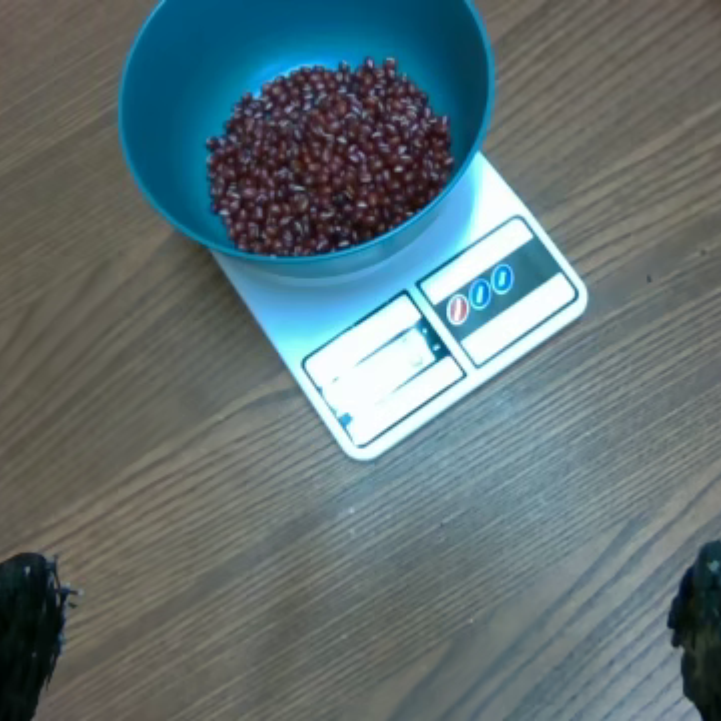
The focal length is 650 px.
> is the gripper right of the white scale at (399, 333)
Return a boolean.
false
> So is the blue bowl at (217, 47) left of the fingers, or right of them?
left
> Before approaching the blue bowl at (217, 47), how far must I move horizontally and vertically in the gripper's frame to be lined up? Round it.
8 centimetres left, 7 centimetres up
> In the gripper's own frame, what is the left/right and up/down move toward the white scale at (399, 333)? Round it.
1 centimetre to the right and 6 centimetres down
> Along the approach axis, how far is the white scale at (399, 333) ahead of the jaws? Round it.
24 centimetres
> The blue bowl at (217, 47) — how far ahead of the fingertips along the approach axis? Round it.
30 centimetres
